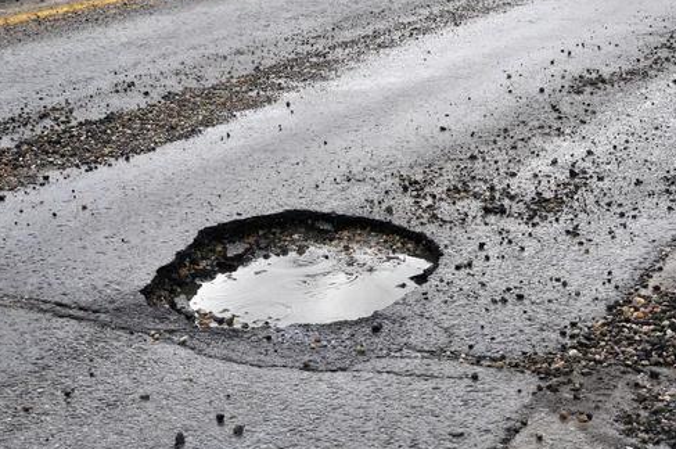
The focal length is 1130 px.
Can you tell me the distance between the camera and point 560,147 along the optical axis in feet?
21.6

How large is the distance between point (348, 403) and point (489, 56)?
5233 millimetres

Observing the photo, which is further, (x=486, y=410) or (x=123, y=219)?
(x=123, y=219)

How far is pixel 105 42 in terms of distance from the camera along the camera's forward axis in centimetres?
921

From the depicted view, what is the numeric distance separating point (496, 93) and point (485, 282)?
10.1 ft

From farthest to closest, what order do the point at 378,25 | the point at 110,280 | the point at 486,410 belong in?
1. the point at 378,25
2. the point at 110,280
3. the point at 486,410

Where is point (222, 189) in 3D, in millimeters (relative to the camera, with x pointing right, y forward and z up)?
(-618, 6035, 189)

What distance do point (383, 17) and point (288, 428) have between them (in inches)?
267

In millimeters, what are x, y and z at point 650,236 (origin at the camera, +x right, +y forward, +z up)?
(1465, 5282, -55)

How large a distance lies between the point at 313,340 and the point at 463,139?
106 inches

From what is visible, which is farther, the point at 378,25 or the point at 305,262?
the point at 378,25

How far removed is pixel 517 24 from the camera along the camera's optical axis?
9.65 meters

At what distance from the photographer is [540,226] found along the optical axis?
5453mm

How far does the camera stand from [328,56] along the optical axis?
877 cm

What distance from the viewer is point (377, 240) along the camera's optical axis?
5.42 metres

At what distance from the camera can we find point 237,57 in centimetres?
868

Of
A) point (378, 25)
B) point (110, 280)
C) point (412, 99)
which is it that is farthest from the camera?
point (378, 25)

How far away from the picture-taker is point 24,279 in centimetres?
502

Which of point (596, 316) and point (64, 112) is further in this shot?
point (64, 112)

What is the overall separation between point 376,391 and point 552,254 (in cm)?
147

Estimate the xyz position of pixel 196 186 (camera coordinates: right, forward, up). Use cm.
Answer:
(-77, 611, 21)

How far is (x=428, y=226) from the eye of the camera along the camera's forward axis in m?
5.46

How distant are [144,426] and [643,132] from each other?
4069 millimetres
